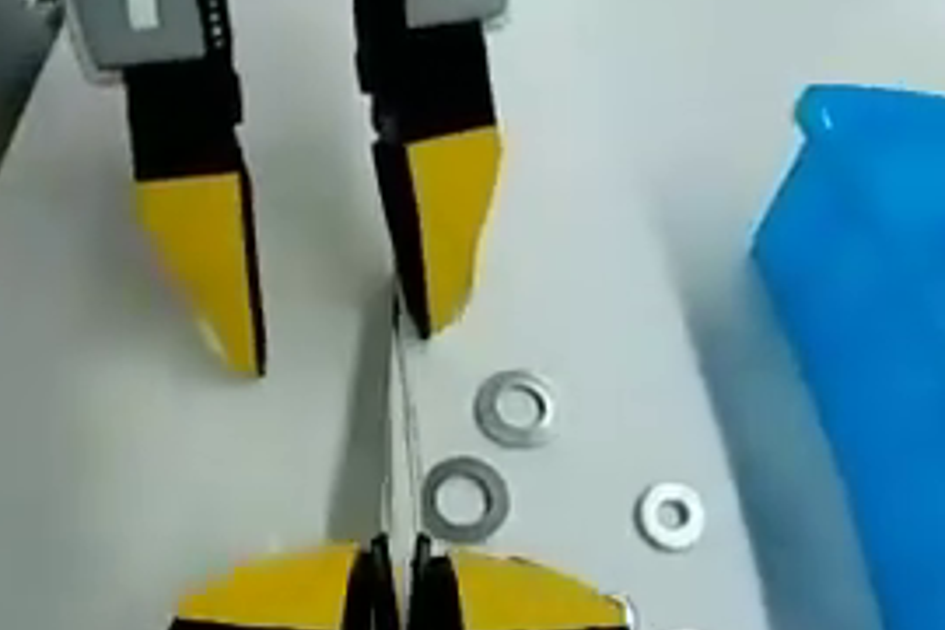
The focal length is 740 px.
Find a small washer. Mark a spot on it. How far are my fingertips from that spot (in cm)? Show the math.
Where the fingertips would meet: pixel (430, 558), depth ≈ 12.5 cm
Small washer: pixel (460, 467), depth ≈ 15.0 cm
Forward = object depth - fingertip depth = 15.0 - 12.5 = 2.5 cm
Right of the fingertips ≈ 0.7 cm
Down from the fingertips ≈ -1.0 cm
Distance = √(forward² + right² + down²) = √(2.5² + 0.7² + (-1.0)²) = 2.8 cm
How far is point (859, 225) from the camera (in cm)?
14.7
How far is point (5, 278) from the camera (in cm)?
17.3
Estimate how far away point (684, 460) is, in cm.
15.5
